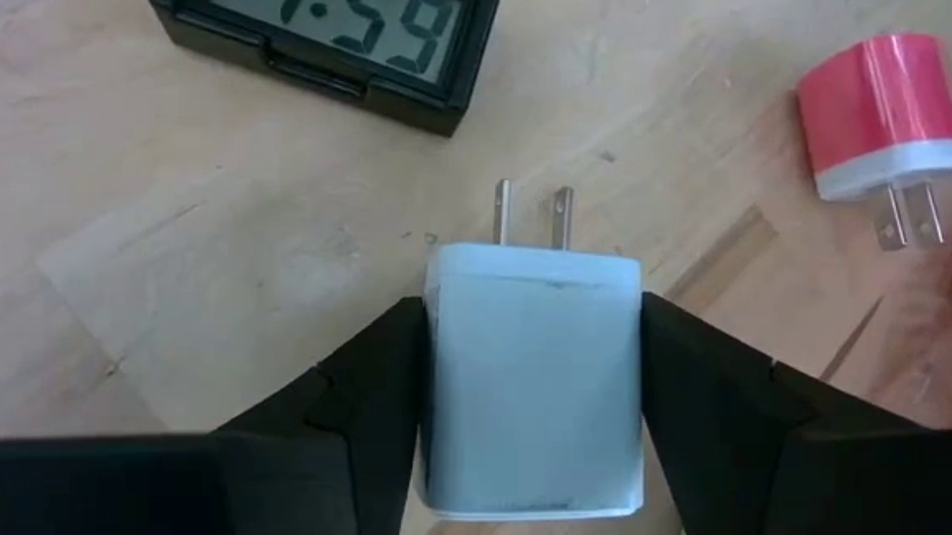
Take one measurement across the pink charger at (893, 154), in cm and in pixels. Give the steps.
Actual size ≈ 5.1 cm
Edges: (857, 46), (921, 237)
Apparent size = sqrt((921 - 857)^2 + (237 - 46)^2) = 201 px
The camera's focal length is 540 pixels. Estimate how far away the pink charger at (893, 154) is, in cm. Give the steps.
Depth = focal length * actual size / apparent size = 540 * 5.1 / 201 = 13.7 cm
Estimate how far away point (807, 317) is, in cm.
14.0
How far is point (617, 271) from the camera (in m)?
0.099
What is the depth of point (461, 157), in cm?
12.3
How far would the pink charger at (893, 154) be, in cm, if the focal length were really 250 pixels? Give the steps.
Depth = focal length * actual size / apparent size = 250 * 5.1 / 201 = 6.3 cm
